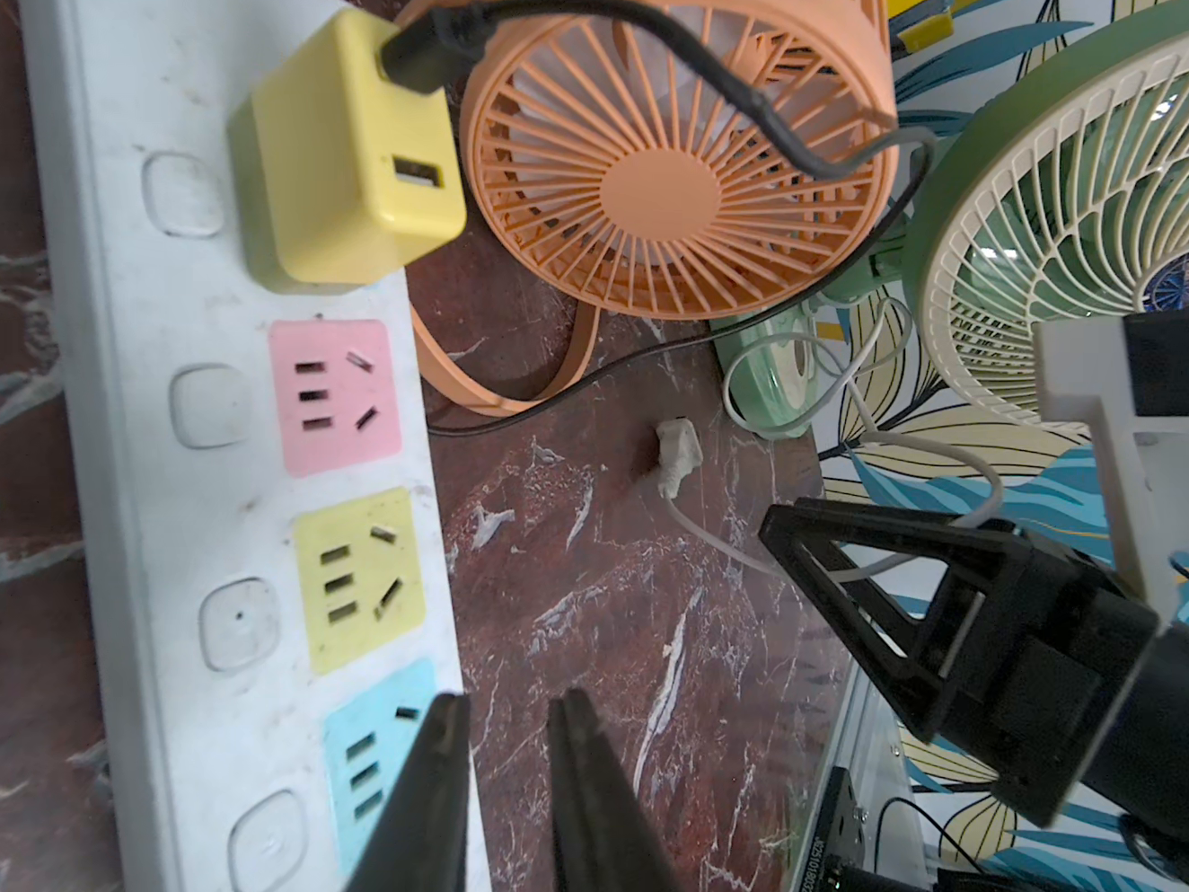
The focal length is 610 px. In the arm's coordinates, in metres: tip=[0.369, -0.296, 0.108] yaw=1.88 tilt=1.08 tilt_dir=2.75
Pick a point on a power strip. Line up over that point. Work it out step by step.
Power strip: at (236, 604)
Spot straight below the gripper: (297, 669)
Error right in the image ~ -0.015 m
Error up in the image ~ 0.013 m
Image right, in the arm's axes = (cos(yaw), sin(yaw)) = (cos(1.88), sin(1.88)) = (-0.304, 0.953)
Image up, in the arm's axes = (-sin(yaw), cos(yaw)) = (-0.953, -0.304)
Move = error right * image right + error up * image up = -0.015 * (-0.304, 0.953) + 0.013 * (-0.953, -0.304) = (-0.008, -0.018) m
Goal = tip + move = (0.369, -0.296) + (-0.008, -0.018) = (0.361, -0.314) m
Distance to move = sqrt((-0.008)**2 + (-0.018)**2) = 0.01970 m
Lined up before moving (within 0.02 m)? 0.01970 < 0.02, so yes
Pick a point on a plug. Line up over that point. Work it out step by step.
Plug: at (344, 144)
Spot straight below the gripper: (297, 669)
Error right in the image ~ -0.026 m (measured parallel to the ground, though from here the point appears right of the landing spot)
Error up in the image ~ 0.090 m
Image right, in the arm's axes = (cos(yaw), sin(yaw)) = (cos(1.88), sin(1.88)) = (-0.304, 0.953)
Image up, in the arm's axes = (-sin(yaw), cos(yaw)) = (-0.953, -0.304)
Move = error right * image right + error up * image up = -0.026 * (-0.304, 0.953) + 0.090 * (-0.953, -0.304) = (-0.078, -0.052) m
Goal = tip + move = (0.369, -0.296) + (-0.078, -0.052) = (0.291, -0.348) m
Distance to move = sqrt((-0.078)**2 + (-0.052)**2) = 0.094 m
Lined up before moving (within 0.02 m)? 0.094 >= 0.02, so no
